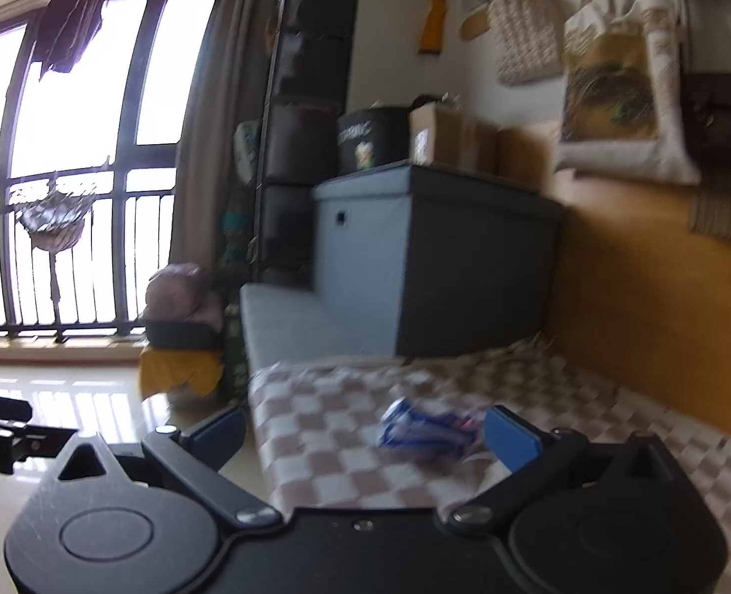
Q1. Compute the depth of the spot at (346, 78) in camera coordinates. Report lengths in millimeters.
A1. around 1194 millimeters

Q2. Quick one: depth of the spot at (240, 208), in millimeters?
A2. around 1655 millimeters

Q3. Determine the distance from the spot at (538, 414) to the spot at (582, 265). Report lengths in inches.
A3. around 13.2 inches

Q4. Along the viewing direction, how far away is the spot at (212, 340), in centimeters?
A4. around 133.8 centimeters

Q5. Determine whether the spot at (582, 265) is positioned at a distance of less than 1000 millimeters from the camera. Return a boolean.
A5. true

